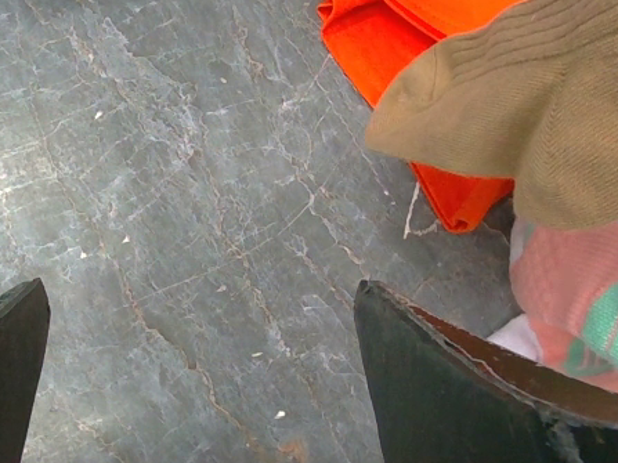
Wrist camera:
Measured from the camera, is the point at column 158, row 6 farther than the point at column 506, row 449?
yes
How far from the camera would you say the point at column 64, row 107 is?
31.4 cm
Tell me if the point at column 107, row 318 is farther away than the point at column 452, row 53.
yes
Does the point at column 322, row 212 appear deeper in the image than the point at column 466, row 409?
yes
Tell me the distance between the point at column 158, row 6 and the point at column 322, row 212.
15.5 cm
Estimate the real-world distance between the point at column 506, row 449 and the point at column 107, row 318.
25.5 cm
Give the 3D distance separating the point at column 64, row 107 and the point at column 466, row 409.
28.9 cm
